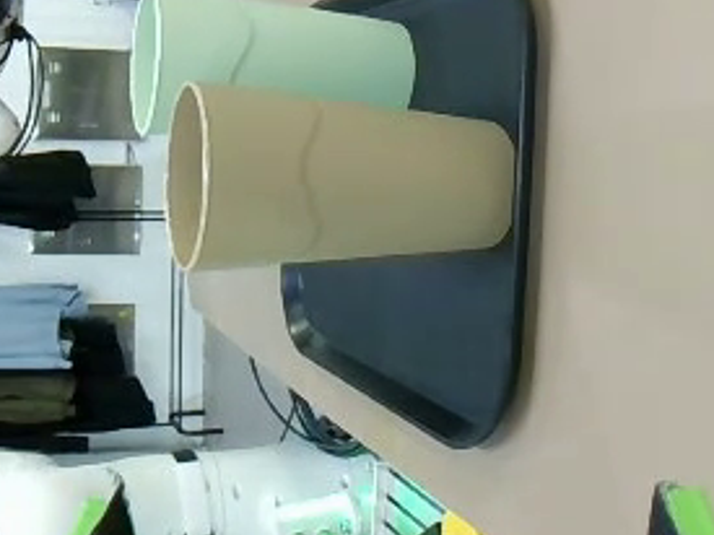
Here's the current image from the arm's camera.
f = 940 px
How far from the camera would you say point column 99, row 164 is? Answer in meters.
4.26 m.

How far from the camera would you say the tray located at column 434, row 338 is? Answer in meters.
0.53 m.

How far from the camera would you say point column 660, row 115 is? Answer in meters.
0.36 m.

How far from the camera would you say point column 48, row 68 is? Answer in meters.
4.02 m.

